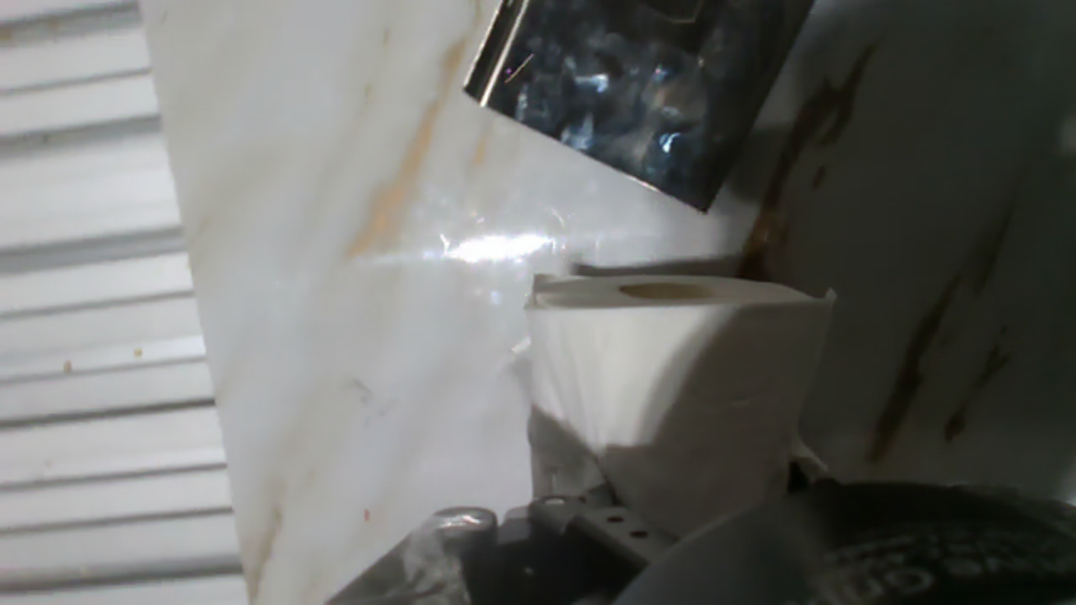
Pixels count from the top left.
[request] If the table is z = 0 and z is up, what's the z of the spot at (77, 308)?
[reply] about 0.0 cm
